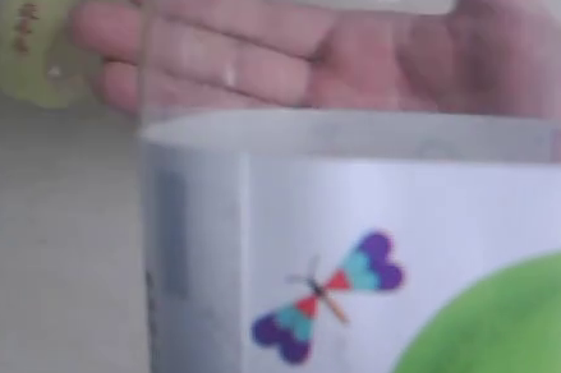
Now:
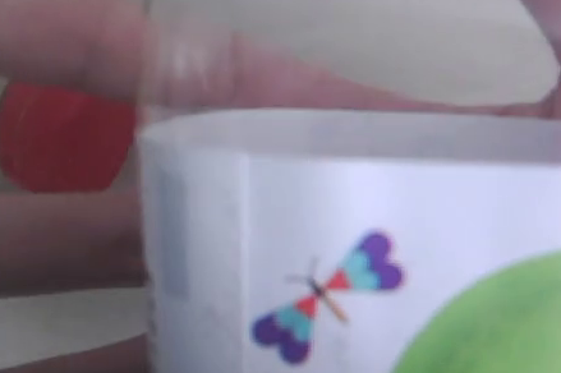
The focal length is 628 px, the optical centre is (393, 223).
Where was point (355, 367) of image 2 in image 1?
moved
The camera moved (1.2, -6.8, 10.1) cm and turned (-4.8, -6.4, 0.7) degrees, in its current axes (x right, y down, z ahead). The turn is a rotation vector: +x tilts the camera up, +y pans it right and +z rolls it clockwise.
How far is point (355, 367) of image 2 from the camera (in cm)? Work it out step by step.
Match in image 1: it moved, so can't triangulate
Estimated depth ≈ 5.6 cm
